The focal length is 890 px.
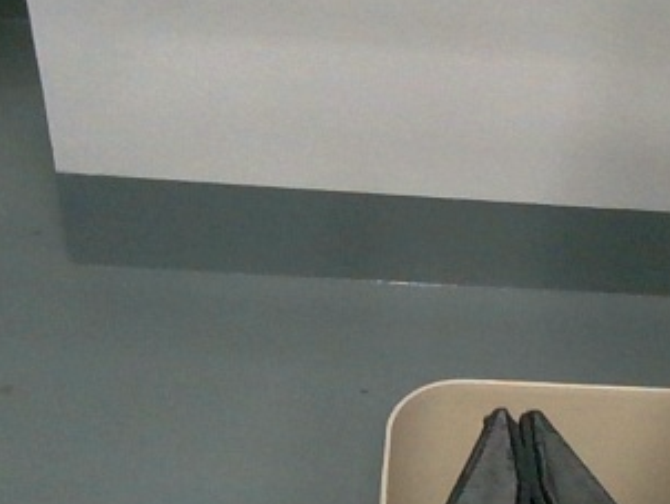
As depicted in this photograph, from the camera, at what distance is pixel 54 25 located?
0.930 metres

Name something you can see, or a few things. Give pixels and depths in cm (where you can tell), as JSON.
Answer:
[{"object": "hamper", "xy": [644, 436], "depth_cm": 57.5}, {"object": "smooth grey floor", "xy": [47, 440]}]

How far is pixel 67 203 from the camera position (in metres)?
1.051

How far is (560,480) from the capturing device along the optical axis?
0.083m

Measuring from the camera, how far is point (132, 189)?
3.392ft

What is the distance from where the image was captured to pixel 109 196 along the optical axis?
104.0 centimetres

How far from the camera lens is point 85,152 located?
3.320 ft

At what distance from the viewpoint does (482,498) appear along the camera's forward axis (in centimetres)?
8.0

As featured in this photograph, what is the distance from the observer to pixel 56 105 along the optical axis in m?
0.983
